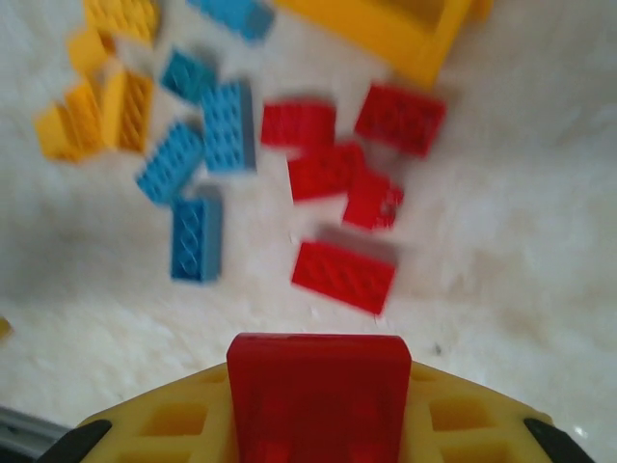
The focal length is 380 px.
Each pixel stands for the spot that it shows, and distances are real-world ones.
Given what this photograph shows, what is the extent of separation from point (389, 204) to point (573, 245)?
0.108 m

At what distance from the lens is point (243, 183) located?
11.44 inches

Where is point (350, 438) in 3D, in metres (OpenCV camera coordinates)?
(0.007, 0.035, 0.065)

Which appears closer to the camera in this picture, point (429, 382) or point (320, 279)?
point (429, 382)

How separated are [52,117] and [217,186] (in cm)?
15.8

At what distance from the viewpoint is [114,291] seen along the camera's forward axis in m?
0.339

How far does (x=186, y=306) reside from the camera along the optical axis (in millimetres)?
312

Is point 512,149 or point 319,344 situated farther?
point 512,149

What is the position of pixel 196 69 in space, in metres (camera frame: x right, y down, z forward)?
(-0.084, -0.124, 0.283)

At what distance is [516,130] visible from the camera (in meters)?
0.225

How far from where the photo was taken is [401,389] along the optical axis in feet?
0.206

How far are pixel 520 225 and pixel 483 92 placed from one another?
8.4 centimetres

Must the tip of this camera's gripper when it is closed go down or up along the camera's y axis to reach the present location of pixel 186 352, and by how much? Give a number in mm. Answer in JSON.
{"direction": "down", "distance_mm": 62}

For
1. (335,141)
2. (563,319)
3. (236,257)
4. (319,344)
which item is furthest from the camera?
(236,257)

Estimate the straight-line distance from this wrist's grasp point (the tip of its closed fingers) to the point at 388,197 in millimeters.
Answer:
139

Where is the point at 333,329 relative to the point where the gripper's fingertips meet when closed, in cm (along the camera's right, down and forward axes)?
(1.7, 3.1, 17.6)

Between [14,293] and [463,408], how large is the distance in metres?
0.460

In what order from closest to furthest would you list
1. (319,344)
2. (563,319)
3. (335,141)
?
(319,344), (563,319), (335,141)

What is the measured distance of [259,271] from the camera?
28.8 cm

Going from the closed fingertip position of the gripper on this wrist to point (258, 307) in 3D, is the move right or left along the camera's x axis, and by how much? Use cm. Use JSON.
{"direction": "left", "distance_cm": 3.9}

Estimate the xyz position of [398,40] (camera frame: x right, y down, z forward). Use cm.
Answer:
(5.0, -10.9, 21.0)

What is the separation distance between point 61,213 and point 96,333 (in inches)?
4.70

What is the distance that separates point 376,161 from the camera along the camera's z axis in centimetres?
25.5

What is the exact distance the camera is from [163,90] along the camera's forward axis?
31.5cm

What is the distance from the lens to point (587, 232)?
21.4 centimetres

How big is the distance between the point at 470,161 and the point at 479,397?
0.194 metres

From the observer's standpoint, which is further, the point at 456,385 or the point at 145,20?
the point at 145,20
